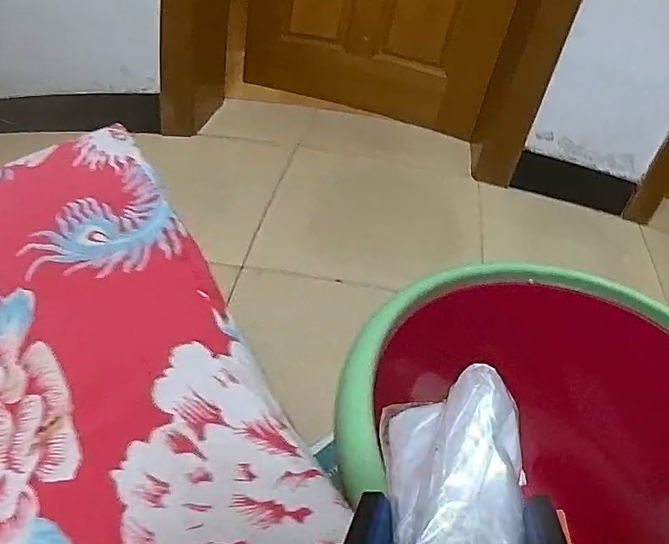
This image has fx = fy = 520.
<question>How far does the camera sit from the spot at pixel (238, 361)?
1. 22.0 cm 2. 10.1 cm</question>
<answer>1. 22.0 cm</answer>
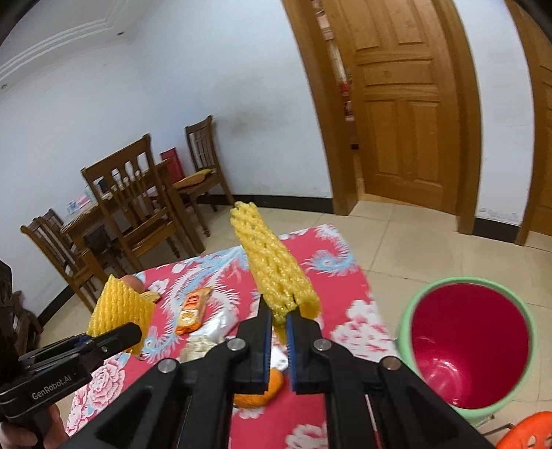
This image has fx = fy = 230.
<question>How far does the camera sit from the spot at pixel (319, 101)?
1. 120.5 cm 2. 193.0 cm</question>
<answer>1. 120.5 cm</answer>
